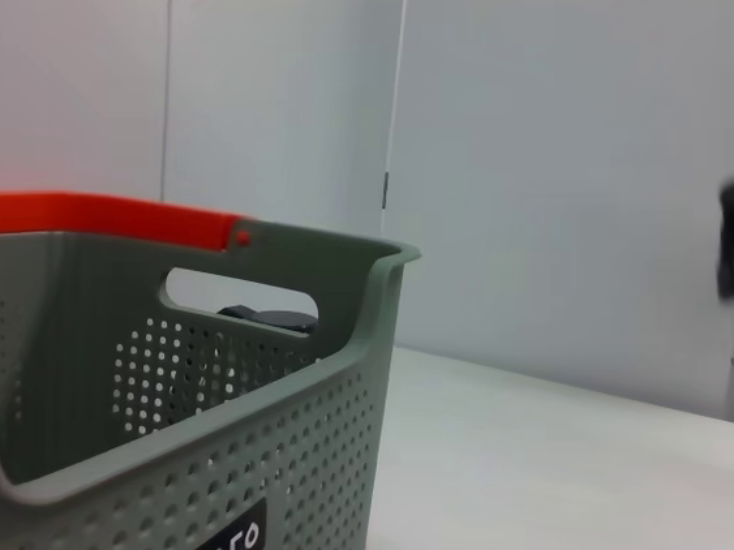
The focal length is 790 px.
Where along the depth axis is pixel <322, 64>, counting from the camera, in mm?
Around 762 mm
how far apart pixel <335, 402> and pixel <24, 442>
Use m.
Around 0.256 m
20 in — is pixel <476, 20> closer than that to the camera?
No
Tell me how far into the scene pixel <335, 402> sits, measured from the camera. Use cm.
Around 33.6 cm
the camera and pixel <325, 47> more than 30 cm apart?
Yes
